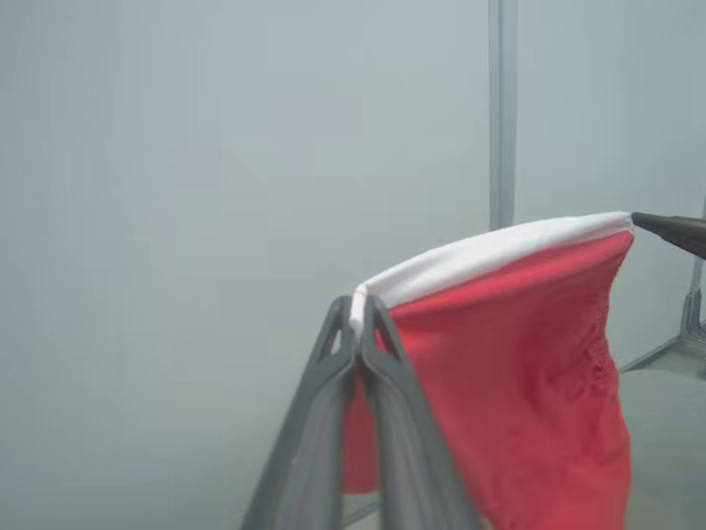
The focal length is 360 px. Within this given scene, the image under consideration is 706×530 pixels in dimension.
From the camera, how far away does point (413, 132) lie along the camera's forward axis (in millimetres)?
573

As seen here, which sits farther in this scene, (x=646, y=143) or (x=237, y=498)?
(x=646, y=143)

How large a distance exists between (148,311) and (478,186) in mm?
565

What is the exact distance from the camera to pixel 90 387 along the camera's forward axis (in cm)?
43.9

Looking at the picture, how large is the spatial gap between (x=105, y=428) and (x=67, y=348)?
4.79 inches

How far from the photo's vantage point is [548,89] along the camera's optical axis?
68.6 cm

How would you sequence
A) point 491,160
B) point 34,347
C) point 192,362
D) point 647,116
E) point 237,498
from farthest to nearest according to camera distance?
point 647,116
point 491,160
point 237,498
point 192,362
point 34,347

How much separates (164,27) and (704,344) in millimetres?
1606

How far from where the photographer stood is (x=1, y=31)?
0.309m

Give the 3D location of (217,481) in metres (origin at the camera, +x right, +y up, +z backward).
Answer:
(-0.207, -0.330, -0.561)

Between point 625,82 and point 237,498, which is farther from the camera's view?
point 625,82

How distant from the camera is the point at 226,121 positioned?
428 mm

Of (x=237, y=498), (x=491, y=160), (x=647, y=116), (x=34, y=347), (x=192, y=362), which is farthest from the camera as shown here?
(x=647, y=116)

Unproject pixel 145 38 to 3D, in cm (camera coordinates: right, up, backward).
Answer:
(-21.5, 23.3, -36.6)

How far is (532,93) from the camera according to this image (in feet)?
2.201

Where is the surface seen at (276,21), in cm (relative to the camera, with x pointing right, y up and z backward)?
(-9.1, 29.1, -42.7)

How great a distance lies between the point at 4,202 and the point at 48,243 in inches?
2.06

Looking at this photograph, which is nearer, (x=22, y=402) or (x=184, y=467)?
(x=22, y=402)

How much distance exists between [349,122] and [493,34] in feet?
1.063

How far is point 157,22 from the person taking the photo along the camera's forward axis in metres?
0.367

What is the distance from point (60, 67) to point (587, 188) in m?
0.942

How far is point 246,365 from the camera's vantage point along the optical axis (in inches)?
21.07

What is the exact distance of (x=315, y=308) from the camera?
0.566 m
